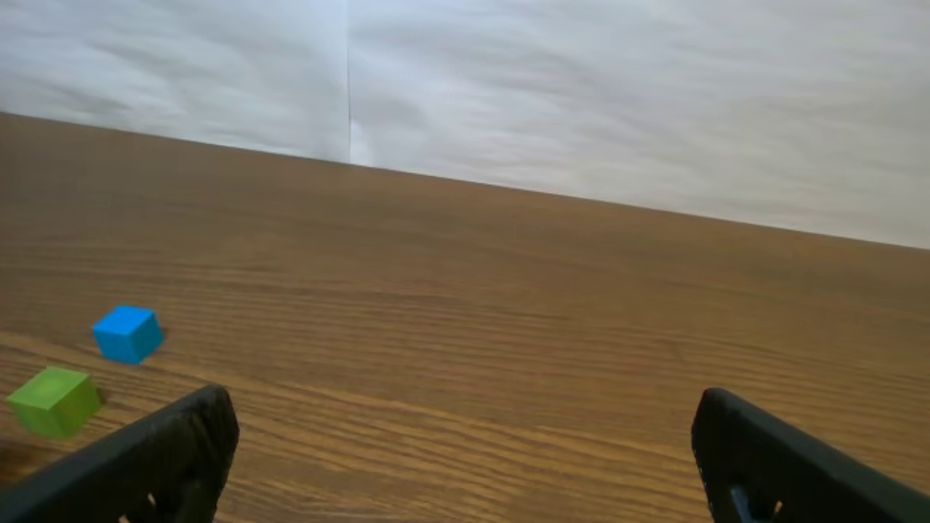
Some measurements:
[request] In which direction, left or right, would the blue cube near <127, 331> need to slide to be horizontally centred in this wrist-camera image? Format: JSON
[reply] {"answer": "right"}
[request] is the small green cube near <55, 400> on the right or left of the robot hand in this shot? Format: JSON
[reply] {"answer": "left"}
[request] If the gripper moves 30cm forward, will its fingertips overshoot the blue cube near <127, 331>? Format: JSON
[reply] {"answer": true}
